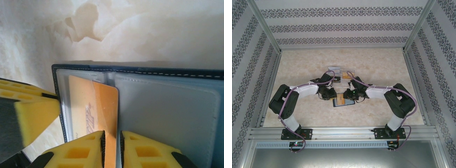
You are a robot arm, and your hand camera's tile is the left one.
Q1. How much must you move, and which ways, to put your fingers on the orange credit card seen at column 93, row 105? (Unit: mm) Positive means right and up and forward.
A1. [-16, +11, +23]

